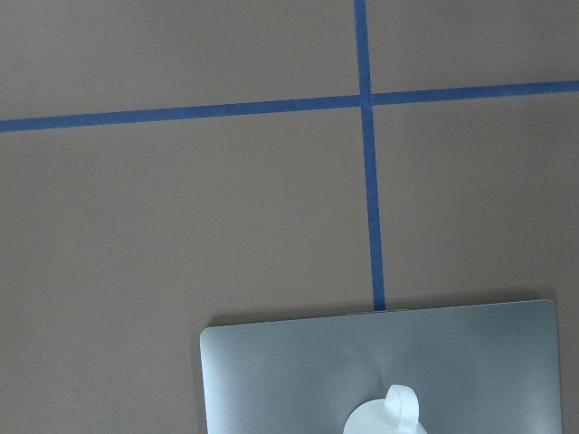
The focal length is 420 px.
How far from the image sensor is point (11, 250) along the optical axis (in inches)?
14.55

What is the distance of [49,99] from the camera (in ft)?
1.195

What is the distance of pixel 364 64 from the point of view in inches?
14.31

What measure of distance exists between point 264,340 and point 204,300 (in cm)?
6.3

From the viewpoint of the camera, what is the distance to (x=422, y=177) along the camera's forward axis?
1.207 ft

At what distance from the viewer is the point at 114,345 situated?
373 mm

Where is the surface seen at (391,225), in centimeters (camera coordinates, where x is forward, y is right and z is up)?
(37.0, 9.0, -0.6)

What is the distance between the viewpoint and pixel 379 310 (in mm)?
373

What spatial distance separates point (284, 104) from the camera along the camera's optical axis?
36.5cm

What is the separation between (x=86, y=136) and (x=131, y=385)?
224 millimetres

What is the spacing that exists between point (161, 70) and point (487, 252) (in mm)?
327

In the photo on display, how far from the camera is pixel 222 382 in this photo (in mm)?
367

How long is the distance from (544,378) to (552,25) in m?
0.308

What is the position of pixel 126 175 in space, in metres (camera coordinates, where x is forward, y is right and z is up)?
(0.367, -0.143, 0.038)

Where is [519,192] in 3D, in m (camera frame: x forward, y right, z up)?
(0.369, 0.202, 0.023)

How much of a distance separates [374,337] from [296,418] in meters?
0.098

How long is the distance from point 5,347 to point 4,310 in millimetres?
34

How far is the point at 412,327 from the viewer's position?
366 millimetres
